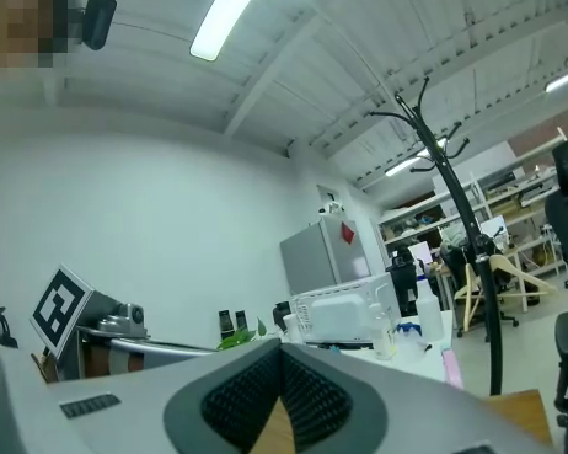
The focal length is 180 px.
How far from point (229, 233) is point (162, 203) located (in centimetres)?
54.7

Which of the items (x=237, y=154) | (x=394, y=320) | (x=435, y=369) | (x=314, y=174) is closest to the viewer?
(x=435, y=369)

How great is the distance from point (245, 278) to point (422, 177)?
13.805ft

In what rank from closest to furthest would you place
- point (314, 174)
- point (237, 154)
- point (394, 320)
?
point (394, 320)
point (237, 154)
point (314, 174)

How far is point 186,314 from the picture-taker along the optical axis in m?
0.991

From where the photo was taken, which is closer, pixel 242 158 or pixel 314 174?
pixel 242 158

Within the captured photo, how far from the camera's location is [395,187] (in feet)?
12.554

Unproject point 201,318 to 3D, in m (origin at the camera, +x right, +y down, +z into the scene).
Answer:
(-0.534, 0.575, 1.036)

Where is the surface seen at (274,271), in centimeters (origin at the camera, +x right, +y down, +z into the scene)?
(-7.9, 38.3, 157.0)

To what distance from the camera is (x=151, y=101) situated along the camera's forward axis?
4.564 feet

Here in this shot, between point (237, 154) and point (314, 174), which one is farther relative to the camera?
point (314, 174)

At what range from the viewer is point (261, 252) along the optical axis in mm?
1562

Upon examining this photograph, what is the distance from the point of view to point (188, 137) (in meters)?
1.592

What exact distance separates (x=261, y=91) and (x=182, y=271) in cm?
162.6

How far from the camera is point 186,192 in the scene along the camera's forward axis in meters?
1.349

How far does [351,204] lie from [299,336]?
2.346 meters

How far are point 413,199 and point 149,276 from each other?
5.223m

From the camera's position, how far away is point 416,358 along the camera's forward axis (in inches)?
15.17

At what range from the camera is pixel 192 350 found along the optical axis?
0.119 m

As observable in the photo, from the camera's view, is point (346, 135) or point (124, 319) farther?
point (346, 135)

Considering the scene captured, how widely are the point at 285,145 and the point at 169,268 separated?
217.5cm

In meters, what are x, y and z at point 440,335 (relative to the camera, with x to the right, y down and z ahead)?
(0.521, 0.338, 0.441)

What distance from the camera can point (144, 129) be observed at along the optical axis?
132.7 centimetres
